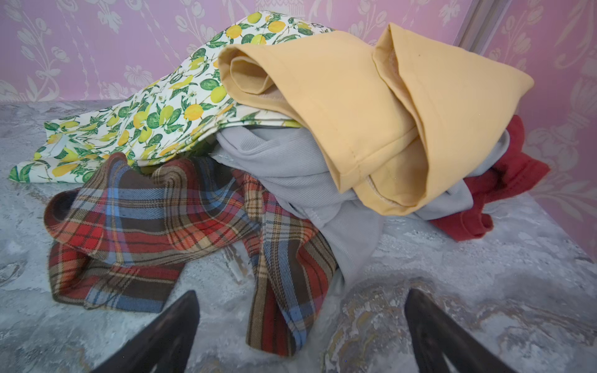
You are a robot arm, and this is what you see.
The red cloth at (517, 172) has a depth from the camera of 7.0 inches.
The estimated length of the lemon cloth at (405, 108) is 7.5 inches.
